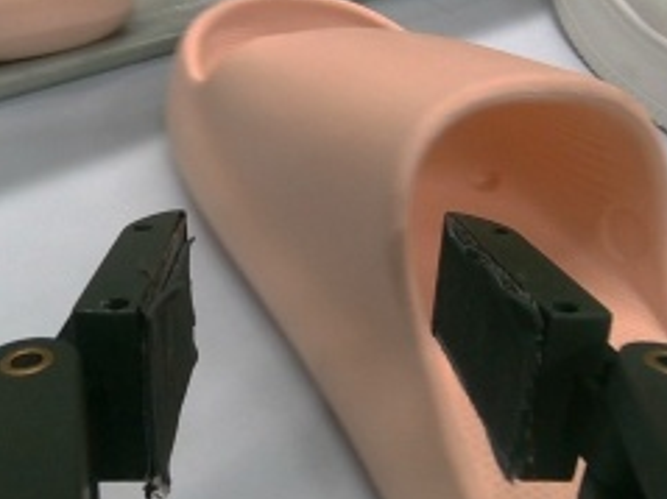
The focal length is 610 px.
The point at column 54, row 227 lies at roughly 0.18 m from the camera.
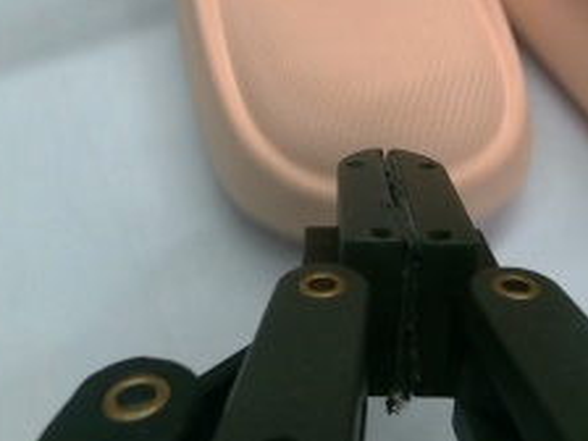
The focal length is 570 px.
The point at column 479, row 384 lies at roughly 0.08 m from the camera.
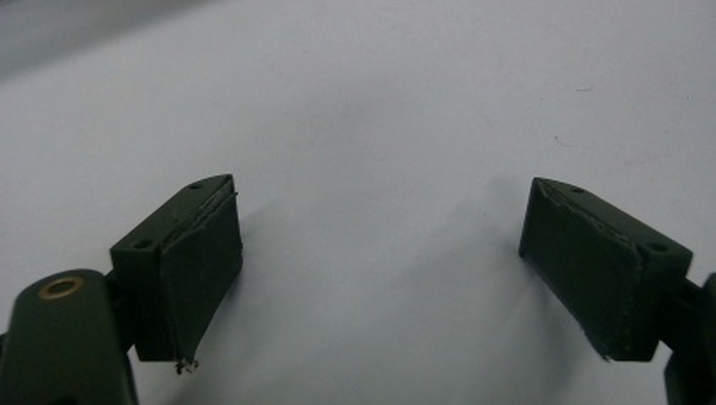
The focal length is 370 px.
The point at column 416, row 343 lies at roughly 0.09 m from the camera.
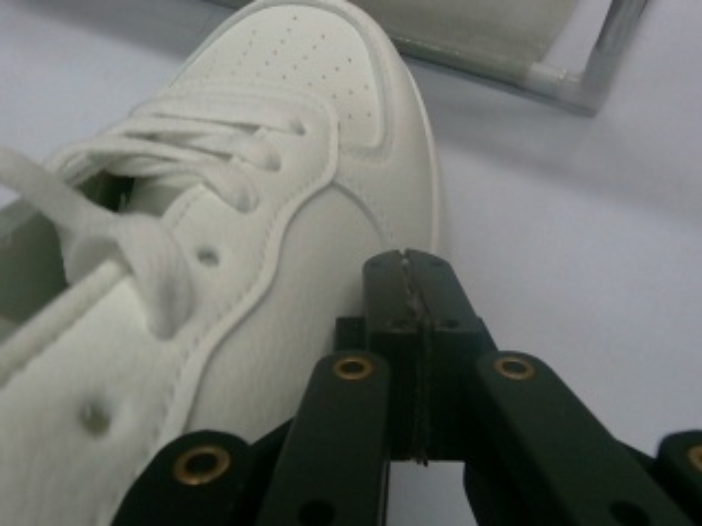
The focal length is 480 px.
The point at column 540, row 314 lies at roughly 0.16 m from the camera.
